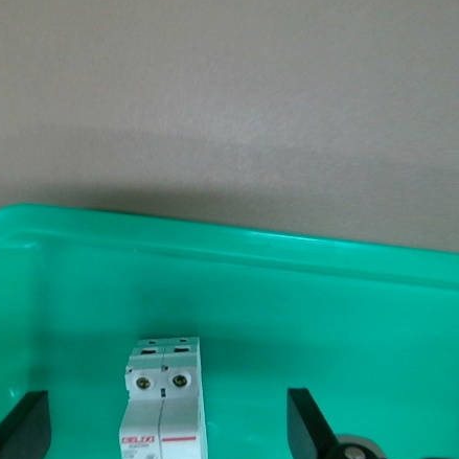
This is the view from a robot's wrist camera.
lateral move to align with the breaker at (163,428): 0.1 inches to the left.
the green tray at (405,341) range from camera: 9.1 inches.
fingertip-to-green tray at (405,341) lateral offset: 5.2 inches to the right.
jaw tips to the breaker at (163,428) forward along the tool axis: 0.3 inches.
